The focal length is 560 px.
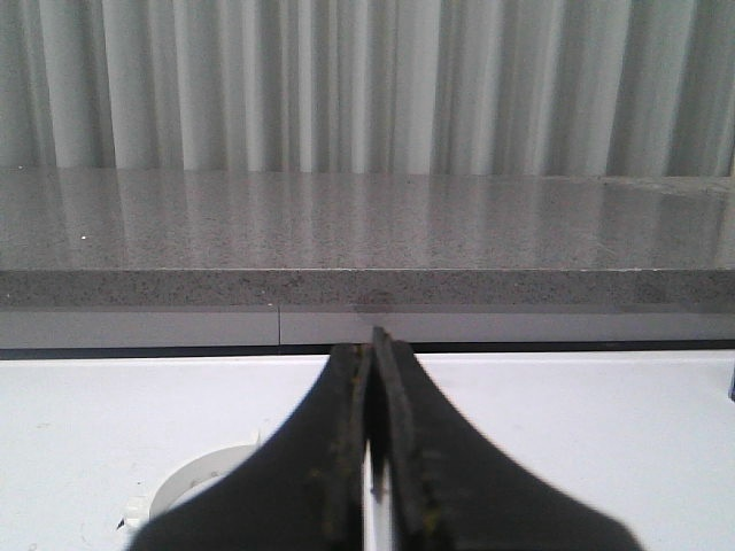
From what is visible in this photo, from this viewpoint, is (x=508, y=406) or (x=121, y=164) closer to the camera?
(x=508, y=406)

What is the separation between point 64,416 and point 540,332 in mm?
464

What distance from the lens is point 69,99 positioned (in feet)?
3.42

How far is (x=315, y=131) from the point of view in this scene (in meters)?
1.05

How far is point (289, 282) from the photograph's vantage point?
566 millimetres

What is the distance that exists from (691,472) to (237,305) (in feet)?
1.37

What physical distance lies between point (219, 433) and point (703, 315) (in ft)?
1.67

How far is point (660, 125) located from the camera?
1081mm

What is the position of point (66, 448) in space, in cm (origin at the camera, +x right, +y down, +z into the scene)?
(-23.6, 15.5, 44.4)

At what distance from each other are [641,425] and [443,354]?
19.9cm

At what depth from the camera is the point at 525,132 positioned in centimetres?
109.1

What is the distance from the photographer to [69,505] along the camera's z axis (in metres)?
0.38

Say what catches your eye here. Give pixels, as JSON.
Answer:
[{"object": "curved white band", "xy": [195, 483]}]

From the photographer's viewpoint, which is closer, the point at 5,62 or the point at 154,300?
the point at 154,300

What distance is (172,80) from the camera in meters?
1.04

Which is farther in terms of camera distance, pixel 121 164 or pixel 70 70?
pixel 121 164

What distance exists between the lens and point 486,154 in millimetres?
1085

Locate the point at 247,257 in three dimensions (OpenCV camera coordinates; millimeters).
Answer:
(-128, 8, 596)
